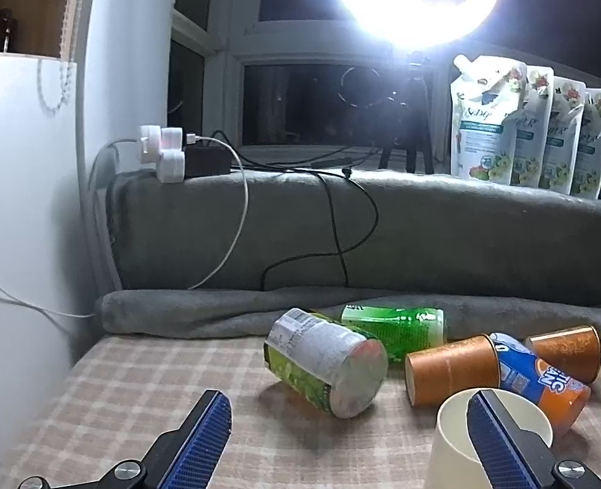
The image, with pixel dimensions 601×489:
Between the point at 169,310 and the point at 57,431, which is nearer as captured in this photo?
the point at 57,431

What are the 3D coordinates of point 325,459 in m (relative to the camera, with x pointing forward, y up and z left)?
(0.270, -0.177, -0.017)

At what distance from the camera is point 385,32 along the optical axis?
484 millimetres

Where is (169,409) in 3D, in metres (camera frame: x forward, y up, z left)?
(0.328, -0.158, 0.136)

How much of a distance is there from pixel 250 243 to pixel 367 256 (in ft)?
0.50

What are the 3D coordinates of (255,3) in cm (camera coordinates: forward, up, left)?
(104.7, 81.0, 17.6)

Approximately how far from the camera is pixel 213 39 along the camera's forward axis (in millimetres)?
1015

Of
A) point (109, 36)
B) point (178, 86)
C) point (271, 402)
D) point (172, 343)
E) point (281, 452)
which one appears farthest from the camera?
point (178, 86)

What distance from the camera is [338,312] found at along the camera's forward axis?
44.4cm

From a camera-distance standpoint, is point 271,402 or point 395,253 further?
point 395,253

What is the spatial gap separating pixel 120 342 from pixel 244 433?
0.24 metres

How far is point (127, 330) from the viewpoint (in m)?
0.46

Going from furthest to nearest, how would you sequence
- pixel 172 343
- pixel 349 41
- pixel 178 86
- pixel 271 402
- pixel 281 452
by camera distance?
pixel 349 41 > pixel 178 86 > pixel 172 343 > pixel 271 402 > pixel 281 452

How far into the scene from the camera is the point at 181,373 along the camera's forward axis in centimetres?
38.6

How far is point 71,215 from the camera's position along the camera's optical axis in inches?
18.57

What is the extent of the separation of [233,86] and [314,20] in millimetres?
342

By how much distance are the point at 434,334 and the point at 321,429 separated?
0.16 metres

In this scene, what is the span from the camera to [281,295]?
1.556 ft

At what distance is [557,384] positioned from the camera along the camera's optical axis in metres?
0.25

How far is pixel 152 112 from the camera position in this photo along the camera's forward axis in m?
0.68

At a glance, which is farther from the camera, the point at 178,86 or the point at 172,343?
the point at 178,86

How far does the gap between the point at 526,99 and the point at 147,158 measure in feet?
1.93

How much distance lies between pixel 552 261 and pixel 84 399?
631mm
